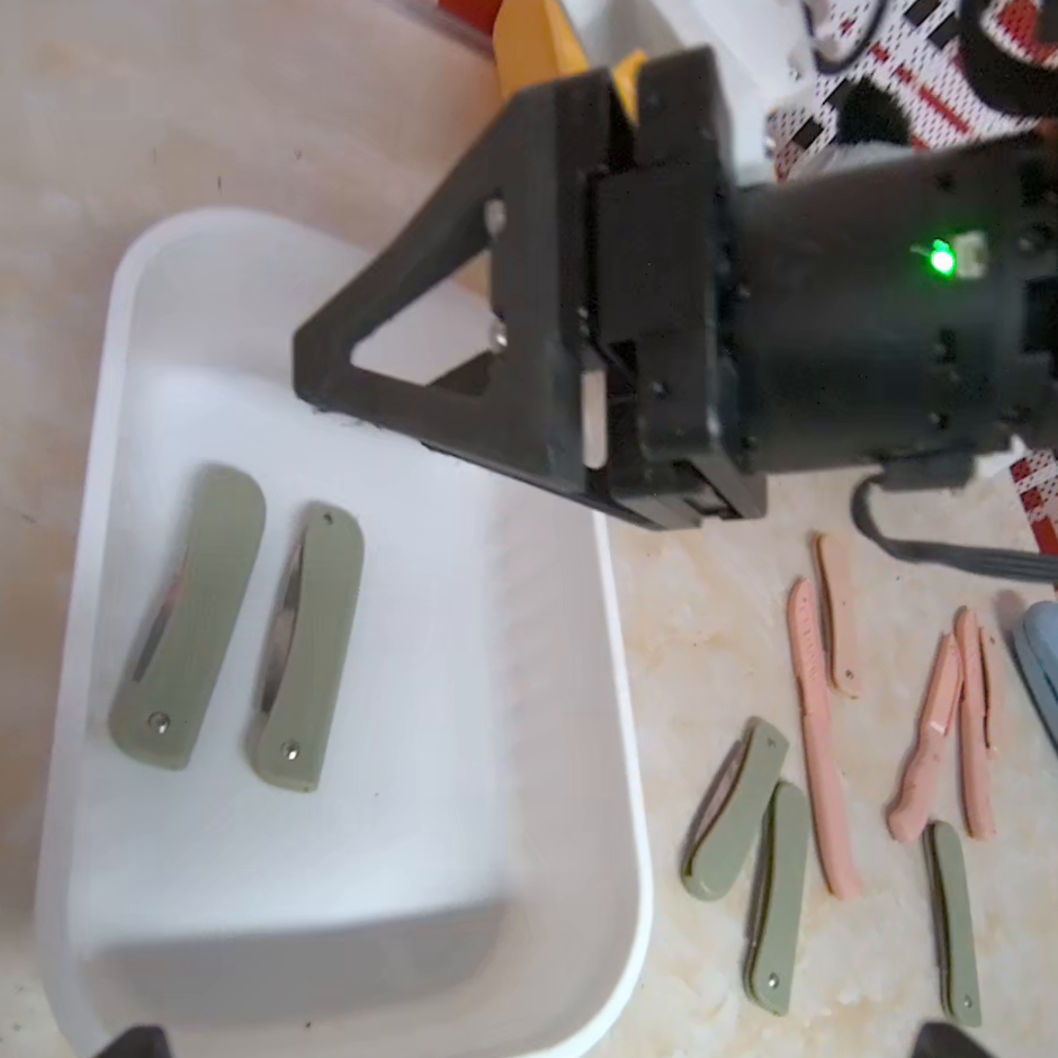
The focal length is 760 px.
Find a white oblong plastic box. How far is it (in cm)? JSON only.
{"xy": [378, 941], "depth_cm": 25.1}
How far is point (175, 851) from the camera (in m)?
0.227
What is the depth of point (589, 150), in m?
0.137
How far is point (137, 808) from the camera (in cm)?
22.5
